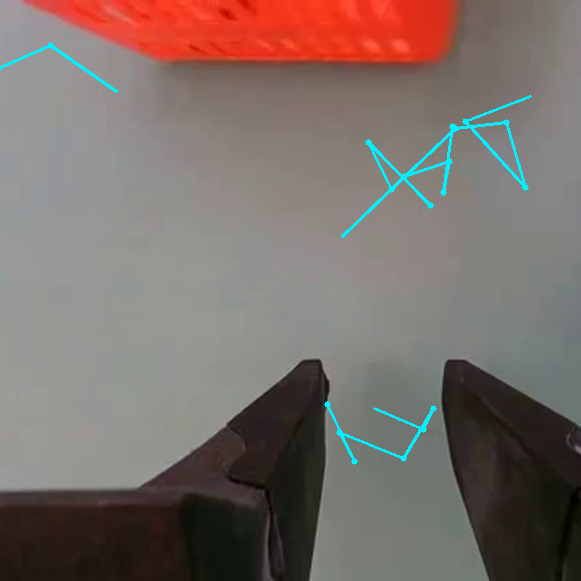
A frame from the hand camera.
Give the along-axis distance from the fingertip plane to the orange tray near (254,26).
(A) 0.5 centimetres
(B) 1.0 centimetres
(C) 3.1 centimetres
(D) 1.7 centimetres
C
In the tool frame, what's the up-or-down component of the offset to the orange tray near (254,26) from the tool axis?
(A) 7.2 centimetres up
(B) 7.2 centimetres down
A
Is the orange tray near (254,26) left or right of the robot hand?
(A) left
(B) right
A
